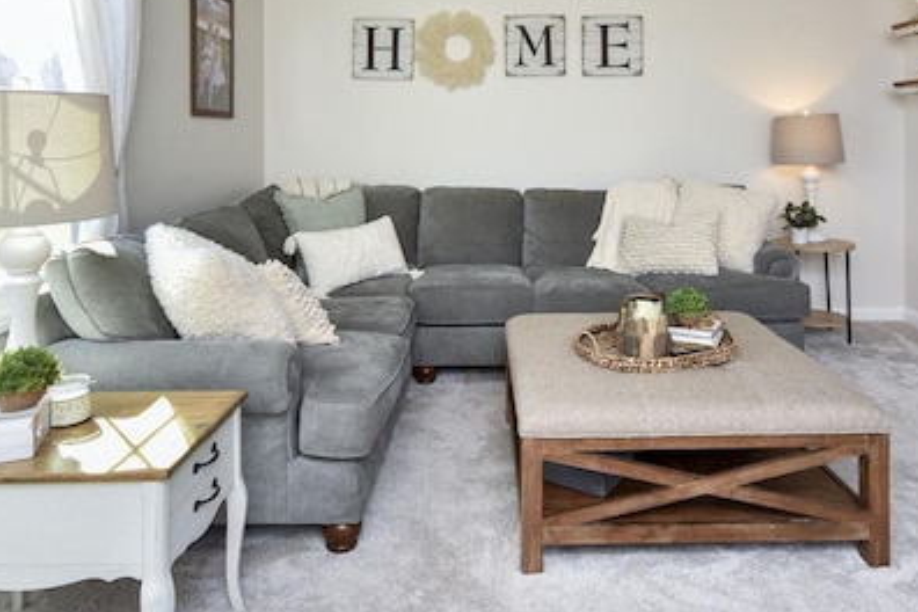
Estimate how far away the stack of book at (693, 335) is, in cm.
247.3
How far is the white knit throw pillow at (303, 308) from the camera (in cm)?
259.2
